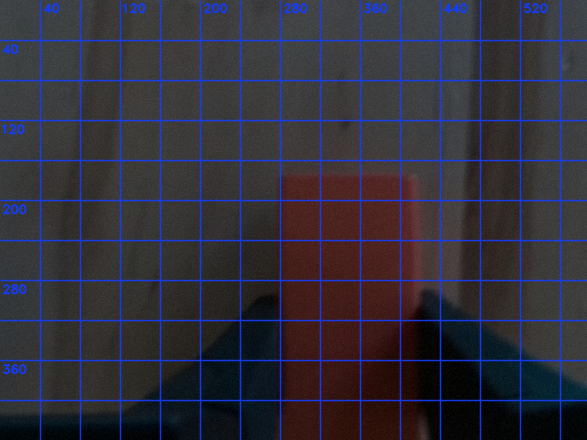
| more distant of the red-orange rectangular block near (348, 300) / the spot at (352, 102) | the spot at (352, 102) |
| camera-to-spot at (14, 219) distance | 0.12 metres |
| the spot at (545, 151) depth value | 0.11 metres |
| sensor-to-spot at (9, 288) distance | 0.11 metres |
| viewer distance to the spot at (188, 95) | 0.12 metres |
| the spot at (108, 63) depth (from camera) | 0.12 metres |
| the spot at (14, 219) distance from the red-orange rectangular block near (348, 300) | 0.08 metres |
